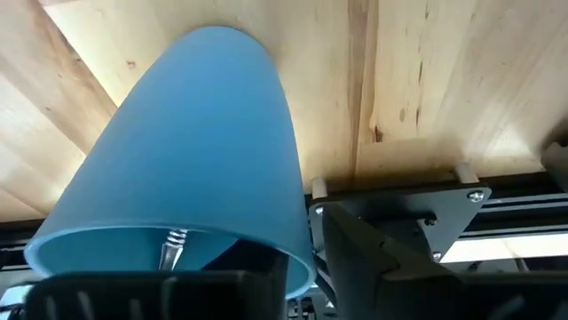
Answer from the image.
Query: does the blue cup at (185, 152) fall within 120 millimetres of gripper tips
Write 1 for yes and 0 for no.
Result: 1
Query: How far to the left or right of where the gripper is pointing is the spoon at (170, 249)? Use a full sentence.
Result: The lateral offset of the spoon at (170, 249) from the gripper fingertips is 5.6 centimetres to the left.
